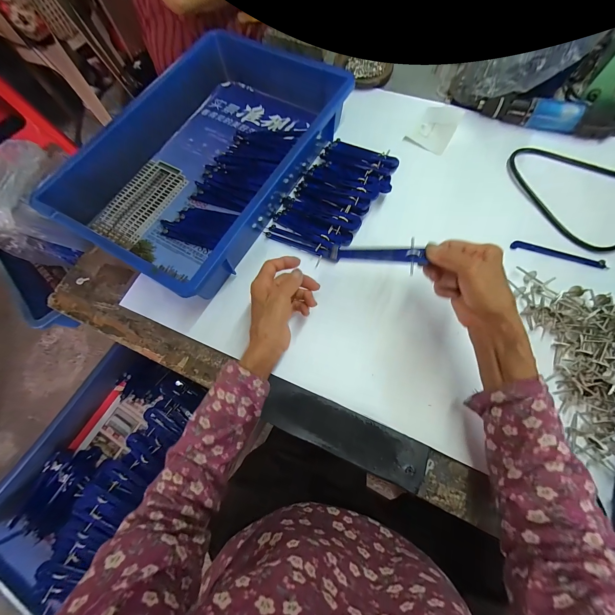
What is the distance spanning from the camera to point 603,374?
0.31m

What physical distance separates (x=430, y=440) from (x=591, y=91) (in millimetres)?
658

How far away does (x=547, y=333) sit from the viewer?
35.2cm

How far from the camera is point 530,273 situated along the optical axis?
1.212 ft

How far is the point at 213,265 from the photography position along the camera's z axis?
1.042ft

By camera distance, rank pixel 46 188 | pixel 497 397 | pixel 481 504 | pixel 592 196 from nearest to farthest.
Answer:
pixel 497 397
pixel 481 504
pixel 46 188
pixel 592 196

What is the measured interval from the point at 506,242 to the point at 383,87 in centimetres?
38.2

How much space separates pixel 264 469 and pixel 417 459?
30.5 centimetres

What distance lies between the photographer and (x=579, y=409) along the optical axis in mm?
322

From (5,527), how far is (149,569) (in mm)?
496

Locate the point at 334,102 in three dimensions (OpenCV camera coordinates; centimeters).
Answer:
(4.0, -30.6, 39.6)

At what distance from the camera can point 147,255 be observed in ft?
1.35

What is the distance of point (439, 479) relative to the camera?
303mm

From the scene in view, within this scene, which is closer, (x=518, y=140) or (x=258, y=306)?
(x=258, y=306)

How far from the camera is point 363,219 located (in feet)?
1.38

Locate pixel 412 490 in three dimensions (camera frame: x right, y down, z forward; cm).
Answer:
(11.5, 19.9, 28.9)

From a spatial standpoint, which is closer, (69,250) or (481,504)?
(481,504)

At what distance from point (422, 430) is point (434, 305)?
0.522 ft

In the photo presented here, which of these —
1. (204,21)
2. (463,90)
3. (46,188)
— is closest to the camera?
(46,188)

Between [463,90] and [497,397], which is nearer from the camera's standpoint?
[497,397]

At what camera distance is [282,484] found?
49.0cm

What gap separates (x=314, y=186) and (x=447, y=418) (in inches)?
14.74

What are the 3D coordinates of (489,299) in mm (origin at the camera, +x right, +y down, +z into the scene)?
(168, -7, 244)
